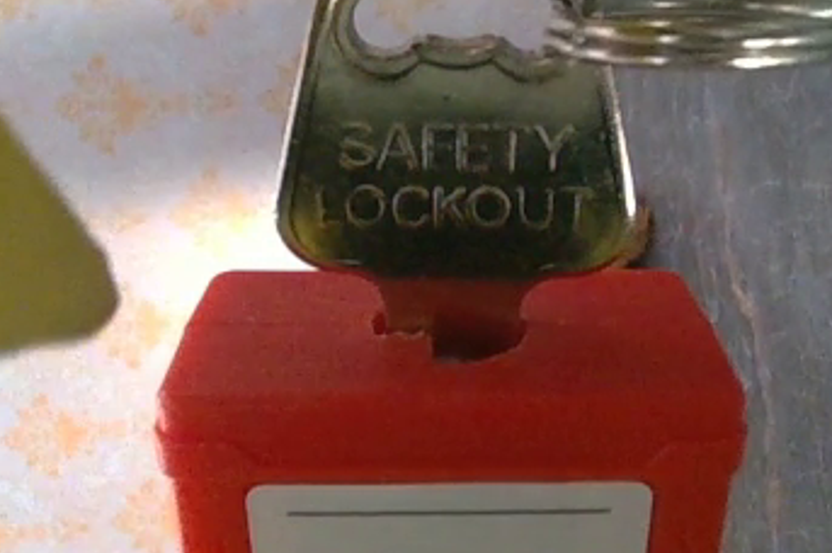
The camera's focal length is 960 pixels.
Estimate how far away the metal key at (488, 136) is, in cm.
6.7
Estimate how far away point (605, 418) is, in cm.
6.1
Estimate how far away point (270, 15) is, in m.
0.589
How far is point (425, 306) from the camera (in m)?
0.066
